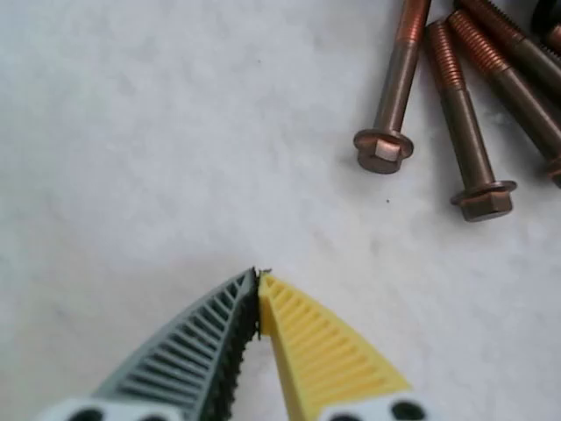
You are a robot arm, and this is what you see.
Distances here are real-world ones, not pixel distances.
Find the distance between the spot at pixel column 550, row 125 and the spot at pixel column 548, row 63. Looks like 1 inch.
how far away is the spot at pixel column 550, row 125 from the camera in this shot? About 5 inches.
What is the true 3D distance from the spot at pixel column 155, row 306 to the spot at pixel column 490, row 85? Looks like 6 inches.
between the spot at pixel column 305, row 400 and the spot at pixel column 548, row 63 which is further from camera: The spot at pixel column 548, row 63, it's more distant.
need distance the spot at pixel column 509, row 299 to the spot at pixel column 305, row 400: Best guess: 4 inches.
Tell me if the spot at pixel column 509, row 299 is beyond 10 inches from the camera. no
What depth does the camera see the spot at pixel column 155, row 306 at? 6 inches from the camera.
